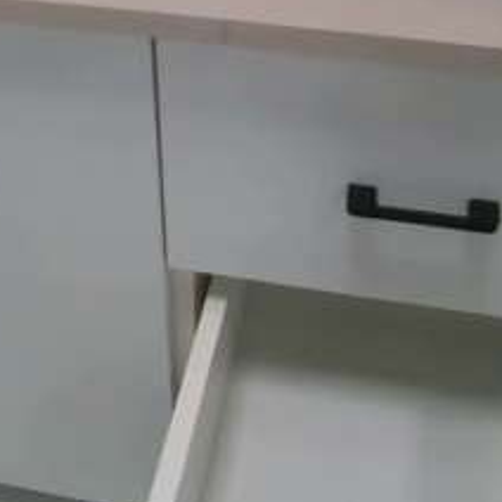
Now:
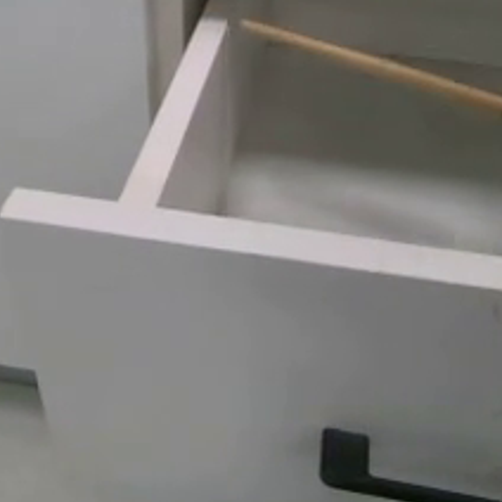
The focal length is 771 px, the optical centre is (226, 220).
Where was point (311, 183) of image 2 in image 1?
[291, 386]
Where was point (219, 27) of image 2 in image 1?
[221, 303]
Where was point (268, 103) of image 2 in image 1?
[259, 306]
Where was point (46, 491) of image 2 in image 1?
out of view
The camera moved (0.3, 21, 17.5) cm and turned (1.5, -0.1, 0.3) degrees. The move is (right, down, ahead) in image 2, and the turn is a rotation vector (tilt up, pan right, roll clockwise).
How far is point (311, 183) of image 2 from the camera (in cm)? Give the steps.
Same point in image 1: (291, 386)
Lens distortion: small
Corrected for the turn = (291, 386) rotated by (-1.5, 0.1, -0.3) degrees = (294, 407)
Parallax in y = 407 - 183 = 224 px
Pixels from centre = 407 - 220 = 187 px
Depth = (focal length * move down - pixels from centre * move ahead) / parallax = (771 * 21 - 187 * 17.5) / 224 = (16191 - 3272.5) / 224 = 12918.5 / 224 = 57.7 cm
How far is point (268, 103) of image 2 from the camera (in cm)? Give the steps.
Same point in image 1: (259, 306)
Lens distortion: small
Corrected for the turn = (259, 306) rotated by (-1.5, 0.1, -0.3) degrees = (261, 326)
Parallax in y = 326 - 103 = 223 px
Pixels from centre = 326 - 220 = 106 px
Depth = (focal length * move down - pixels from centre * move ahead) / parallax = (771 * 21 - 106 * 17.5) / 223 = (16191 - 1855) / 223 = 14336 / 223 = 64.3 cm
